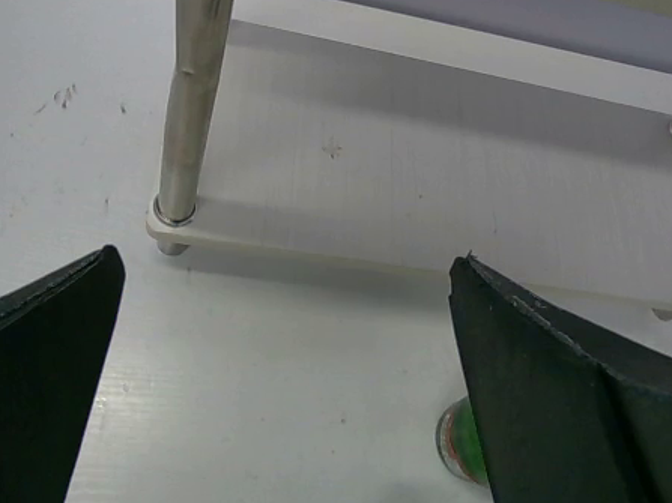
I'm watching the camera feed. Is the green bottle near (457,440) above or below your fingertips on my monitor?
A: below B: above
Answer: A
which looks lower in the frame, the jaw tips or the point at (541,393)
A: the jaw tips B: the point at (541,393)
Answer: B
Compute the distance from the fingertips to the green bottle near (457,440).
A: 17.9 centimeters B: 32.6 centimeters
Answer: B
